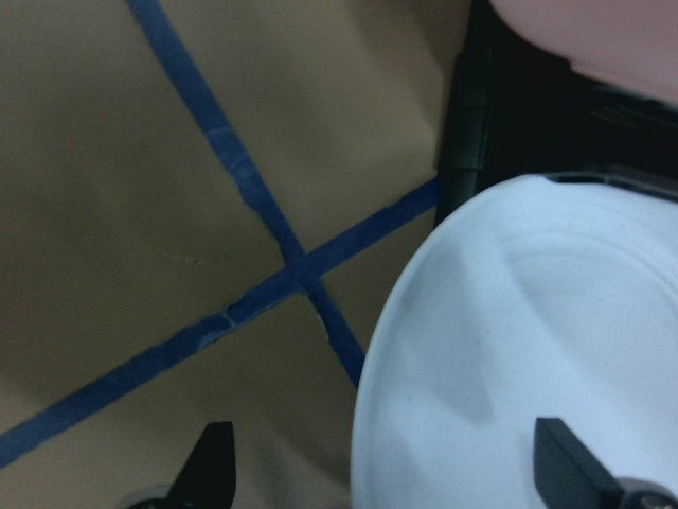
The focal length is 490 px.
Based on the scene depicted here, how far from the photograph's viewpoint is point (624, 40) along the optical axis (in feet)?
0.551

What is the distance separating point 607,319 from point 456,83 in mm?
109

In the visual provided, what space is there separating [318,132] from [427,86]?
0.154 ft

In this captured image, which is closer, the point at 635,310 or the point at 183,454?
the point at 183,454

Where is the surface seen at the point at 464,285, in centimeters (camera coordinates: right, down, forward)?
(4.4, 1.0, 17.5)

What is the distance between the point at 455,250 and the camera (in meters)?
0.171

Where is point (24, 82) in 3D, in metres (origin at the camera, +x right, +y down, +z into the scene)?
(-0.095, -0.052, 0.146)

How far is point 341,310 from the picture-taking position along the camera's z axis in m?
0.183

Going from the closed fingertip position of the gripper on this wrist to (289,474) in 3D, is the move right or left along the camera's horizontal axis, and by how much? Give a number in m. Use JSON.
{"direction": "left", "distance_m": 0.032}

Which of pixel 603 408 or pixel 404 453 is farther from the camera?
pixel 603 408

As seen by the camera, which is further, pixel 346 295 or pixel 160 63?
pixel 346 295

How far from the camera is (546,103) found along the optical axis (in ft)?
0.635

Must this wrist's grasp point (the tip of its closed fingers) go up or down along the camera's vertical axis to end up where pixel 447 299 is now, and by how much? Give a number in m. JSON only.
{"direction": "up", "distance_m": 0.042}

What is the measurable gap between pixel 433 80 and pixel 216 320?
12.0 cm

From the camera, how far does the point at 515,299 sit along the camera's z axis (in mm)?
182

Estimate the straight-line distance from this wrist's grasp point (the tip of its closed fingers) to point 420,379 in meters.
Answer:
0.025

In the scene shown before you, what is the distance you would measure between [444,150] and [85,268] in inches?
5.25

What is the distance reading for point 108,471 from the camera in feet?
0.536

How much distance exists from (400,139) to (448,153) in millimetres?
20

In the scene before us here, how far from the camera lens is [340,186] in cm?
18.0

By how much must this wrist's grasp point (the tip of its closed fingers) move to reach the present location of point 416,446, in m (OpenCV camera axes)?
(0.014, 0.010, 0.015)

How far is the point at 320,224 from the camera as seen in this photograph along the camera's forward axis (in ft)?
0.586

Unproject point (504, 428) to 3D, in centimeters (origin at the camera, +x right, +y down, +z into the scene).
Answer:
(6.1, 6.4, 18.4)

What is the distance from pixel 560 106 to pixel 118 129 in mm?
164

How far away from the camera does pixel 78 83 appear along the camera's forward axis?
5.99 inches
